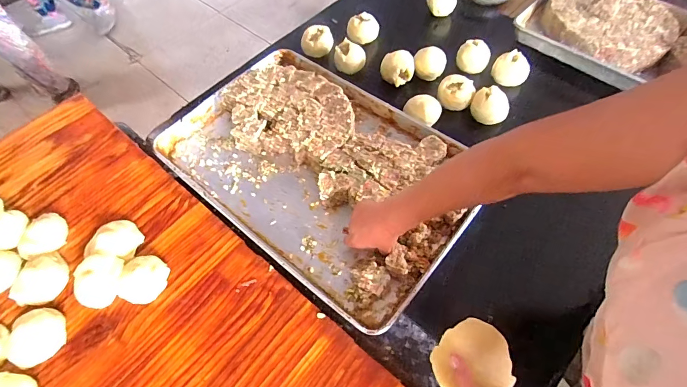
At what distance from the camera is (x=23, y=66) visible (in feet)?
5.645

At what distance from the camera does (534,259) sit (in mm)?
666

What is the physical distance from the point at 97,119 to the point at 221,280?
499mm

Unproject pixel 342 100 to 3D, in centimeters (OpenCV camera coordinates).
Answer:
(-0.1, -20.0, 78.9)

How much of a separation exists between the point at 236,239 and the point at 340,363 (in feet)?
0.891

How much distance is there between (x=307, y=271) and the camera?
0.649 meters

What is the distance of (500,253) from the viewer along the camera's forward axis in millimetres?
683

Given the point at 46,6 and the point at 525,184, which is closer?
the point at 525,184

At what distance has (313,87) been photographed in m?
0.813

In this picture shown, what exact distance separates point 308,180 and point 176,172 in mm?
262

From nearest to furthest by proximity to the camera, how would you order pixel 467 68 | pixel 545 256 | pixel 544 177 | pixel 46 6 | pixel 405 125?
pixel 544 177 < pixel 545 256 < pixel 405 125 < pixel 467 68 < pixel 46 6

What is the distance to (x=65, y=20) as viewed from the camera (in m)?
2.208

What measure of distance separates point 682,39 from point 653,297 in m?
0.975

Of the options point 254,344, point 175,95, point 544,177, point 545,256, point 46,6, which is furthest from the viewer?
point 46,6

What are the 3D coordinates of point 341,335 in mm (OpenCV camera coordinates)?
(-3, 215, 555)

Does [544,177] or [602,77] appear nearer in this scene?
[544,177]

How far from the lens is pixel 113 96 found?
72.23 inches

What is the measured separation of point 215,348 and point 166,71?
6.095 ft

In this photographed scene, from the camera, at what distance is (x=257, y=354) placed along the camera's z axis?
1.801 feet

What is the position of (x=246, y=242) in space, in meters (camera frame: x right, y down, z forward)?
(-0.170, 0.086, 0.643)

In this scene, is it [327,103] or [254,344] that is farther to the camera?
[327,103]

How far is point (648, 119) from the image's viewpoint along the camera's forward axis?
29.2 cm

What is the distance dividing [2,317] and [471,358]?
719mm
